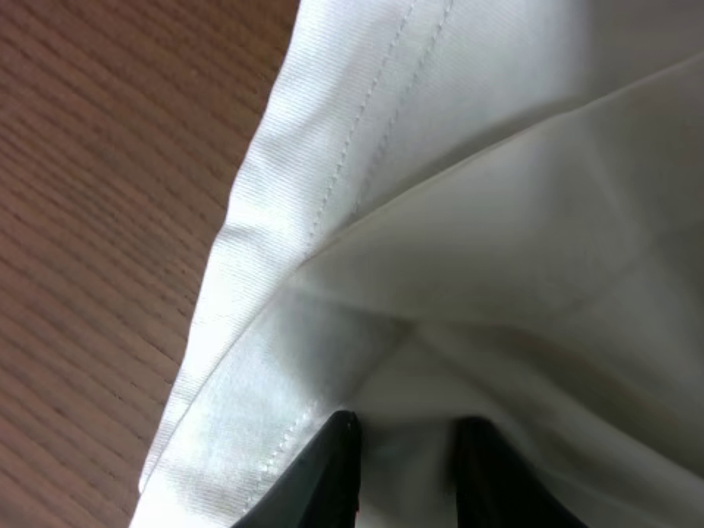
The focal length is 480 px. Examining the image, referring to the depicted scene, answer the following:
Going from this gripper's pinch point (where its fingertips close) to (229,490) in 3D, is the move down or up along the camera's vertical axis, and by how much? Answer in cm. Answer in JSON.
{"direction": "down", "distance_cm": 1.8}

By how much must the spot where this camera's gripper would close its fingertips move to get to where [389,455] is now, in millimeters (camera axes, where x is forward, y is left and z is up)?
(2, 1, -5)

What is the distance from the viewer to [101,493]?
122 mm

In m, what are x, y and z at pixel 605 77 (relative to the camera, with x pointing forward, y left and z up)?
(0.077, -0.043, 0.032)

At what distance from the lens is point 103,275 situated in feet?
0.36

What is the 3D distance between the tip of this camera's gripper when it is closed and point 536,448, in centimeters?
2.8

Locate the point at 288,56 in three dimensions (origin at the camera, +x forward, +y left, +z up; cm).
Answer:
(9.0, 1.2, 3.8)

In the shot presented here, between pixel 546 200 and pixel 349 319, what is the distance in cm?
4.3

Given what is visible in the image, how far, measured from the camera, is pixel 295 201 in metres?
0.09

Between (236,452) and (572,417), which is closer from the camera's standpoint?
(572,417)

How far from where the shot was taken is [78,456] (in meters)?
0.12

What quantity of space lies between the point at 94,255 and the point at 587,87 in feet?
0.34

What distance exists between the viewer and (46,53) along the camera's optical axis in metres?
0.10

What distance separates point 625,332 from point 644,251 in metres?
0.01

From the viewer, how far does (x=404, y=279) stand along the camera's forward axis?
9.1 centimetres

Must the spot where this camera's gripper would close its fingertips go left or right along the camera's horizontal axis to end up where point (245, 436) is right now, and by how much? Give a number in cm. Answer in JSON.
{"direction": "left", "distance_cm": 3.2}

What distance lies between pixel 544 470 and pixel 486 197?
0.06m

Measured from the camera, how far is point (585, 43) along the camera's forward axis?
0.08 metres

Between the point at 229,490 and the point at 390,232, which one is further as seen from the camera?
the point at 229,490

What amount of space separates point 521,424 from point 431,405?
0.02 meters

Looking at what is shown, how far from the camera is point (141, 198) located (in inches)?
4.05

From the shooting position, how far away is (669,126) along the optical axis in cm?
7.6

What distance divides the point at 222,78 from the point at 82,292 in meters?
0.06

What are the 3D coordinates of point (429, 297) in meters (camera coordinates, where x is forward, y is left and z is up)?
(0.090, -0.015, -0.006)
